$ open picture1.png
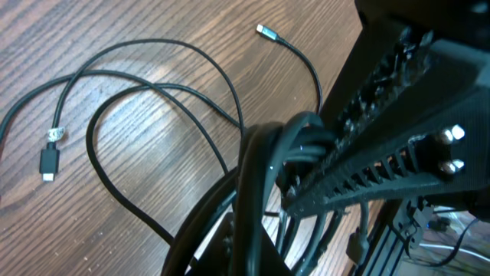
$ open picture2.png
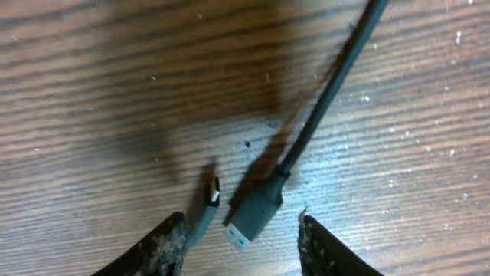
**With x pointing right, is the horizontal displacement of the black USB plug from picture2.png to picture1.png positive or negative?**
negative

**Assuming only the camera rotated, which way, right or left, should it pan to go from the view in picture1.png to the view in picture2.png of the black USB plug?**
left

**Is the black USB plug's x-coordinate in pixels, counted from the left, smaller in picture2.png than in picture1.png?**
no

